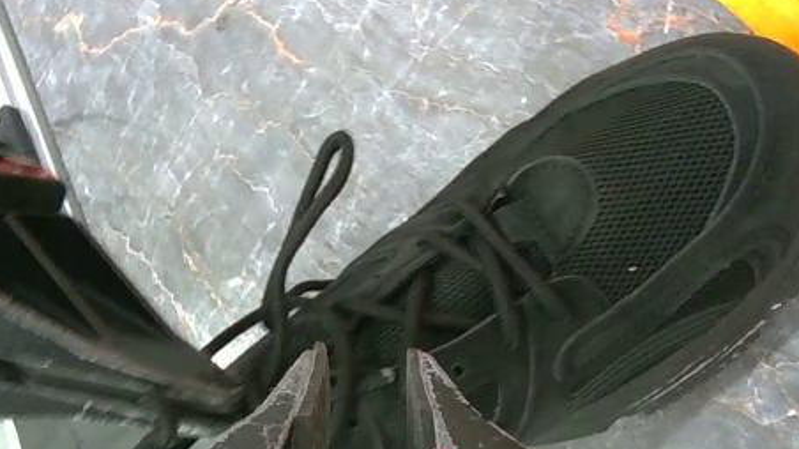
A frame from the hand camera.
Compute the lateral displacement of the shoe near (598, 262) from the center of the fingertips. 0.06m right
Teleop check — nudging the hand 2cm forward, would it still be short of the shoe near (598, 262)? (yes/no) Yes
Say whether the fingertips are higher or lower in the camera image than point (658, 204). Lower
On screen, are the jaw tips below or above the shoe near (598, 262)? Below
